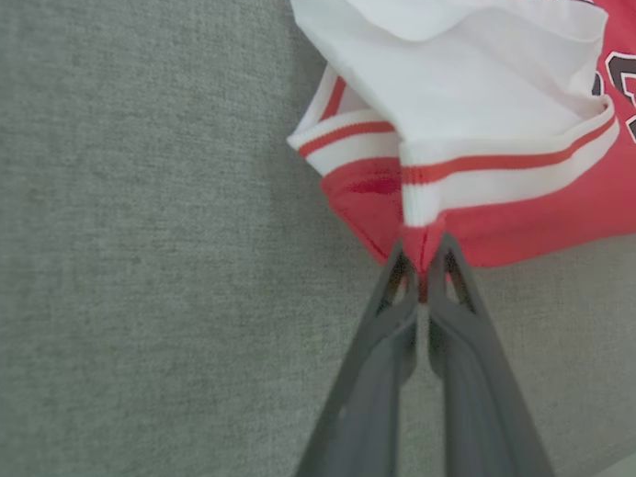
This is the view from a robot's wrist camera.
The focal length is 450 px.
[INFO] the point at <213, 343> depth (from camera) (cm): 13
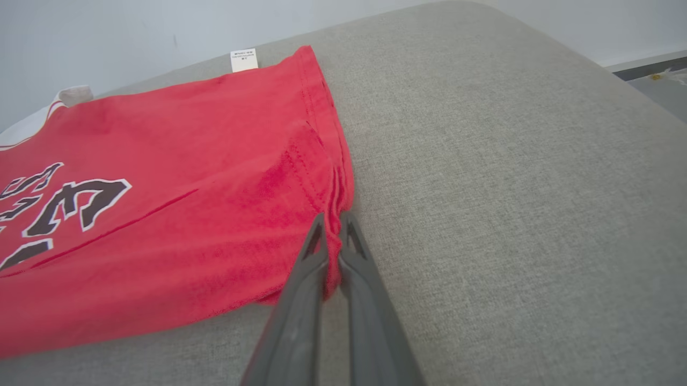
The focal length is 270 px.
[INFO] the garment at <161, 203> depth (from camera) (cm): 15
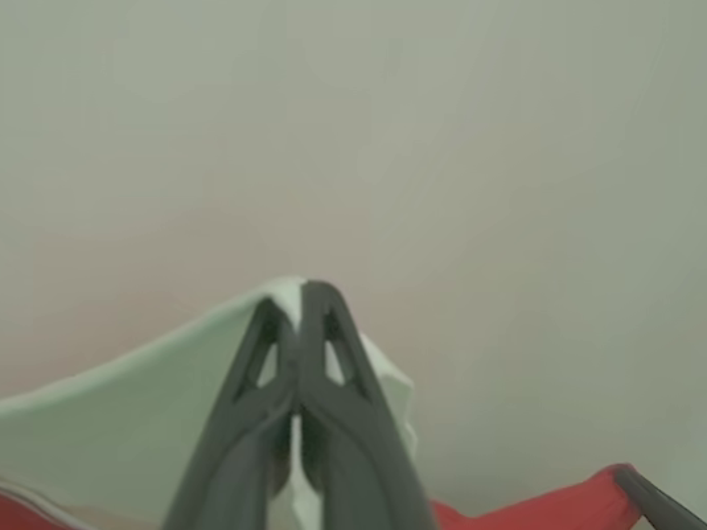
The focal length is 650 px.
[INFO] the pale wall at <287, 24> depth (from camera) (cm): 33
